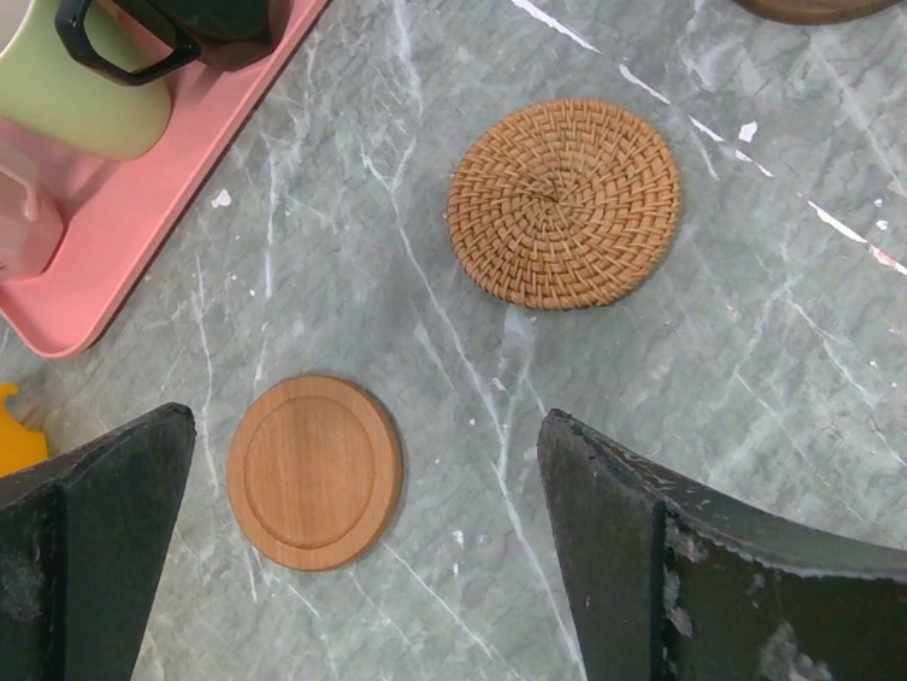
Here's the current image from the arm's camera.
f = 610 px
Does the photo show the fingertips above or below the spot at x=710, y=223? The fingertips appear below the spot at x=710, y=223 in the photo.
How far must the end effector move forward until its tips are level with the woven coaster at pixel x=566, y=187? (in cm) The axial distance from the jaws to the woven coaster at pixel x=566, y=187 is 14.0 cm.
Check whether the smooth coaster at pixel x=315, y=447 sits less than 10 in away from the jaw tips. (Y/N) Y
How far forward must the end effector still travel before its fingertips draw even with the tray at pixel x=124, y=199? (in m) Along the tool axis, the tray at pixel x=124, y=199 sits beyond the tool tip by 0.221 m.
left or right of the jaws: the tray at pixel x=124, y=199 Aligning the TCP with the tray at pixel x=124, y=199 requires a shift to the left.
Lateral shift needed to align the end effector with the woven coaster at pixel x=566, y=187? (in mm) The horizontal offset in the image from the tool tip to the woven coaster at pixel x=566, y=187 is 83 mm to the right.
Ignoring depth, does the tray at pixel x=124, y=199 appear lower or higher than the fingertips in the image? The tray at pixel x=124, y=199 is higher in the image.
